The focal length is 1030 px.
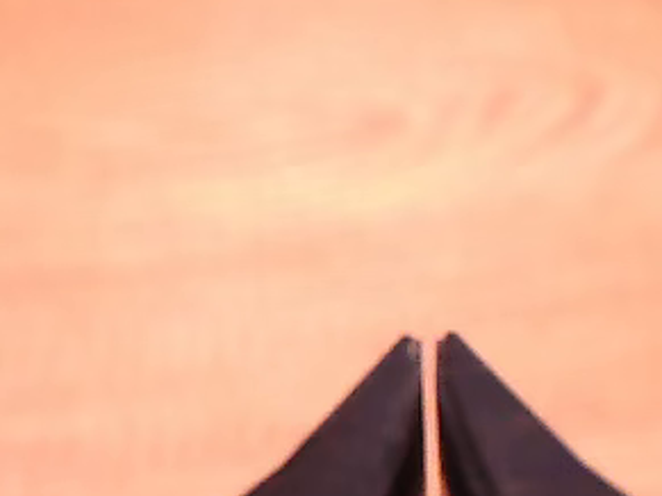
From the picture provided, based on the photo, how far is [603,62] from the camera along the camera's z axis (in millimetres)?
315

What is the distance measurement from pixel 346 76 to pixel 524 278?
90 millimetres

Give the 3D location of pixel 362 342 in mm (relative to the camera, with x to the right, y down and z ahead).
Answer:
(8, 22, 245)

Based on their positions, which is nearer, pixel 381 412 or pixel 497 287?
pixel 381 412

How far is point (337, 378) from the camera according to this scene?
239 mm

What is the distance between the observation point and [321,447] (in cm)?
10.3

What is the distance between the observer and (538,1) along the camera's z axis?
1.104 ft

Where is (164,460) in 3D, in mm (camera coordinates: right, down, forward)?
(-35, 45, 226)

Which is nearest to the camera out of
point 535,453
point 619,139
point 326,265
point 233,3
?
point 535,453

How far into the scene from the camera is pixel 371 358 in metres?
0.242

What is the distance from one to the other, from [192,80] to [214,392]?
109 millimetres

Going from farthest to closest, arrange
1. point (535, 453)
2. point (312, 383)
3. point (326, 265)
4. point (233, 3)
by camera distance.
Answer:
point (233, 3)
point (326, 265)
point (312, 383)
point (535, 453)

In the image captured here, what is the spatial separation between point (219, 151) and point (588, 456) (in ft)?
0.420

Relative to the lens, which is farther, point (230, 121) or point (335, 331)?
point (230, 121)

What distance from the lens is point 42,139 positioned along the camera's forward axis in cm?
28.9

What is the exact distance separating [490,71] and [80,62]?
0.407 feet

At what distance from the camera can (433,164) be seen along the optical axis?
284mm

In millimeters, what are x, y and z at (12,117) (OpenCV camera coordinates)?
(-89, -37, 295)

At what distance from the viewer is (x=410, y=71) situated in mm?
310

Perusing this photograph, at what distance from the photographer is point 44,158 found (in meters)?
0.285

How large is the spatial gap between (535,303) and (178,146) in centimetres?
10.8

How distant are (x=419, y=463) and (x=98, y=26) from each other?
239 millimetres

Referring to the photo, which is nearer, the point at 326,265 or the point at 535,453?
the point at 535,453
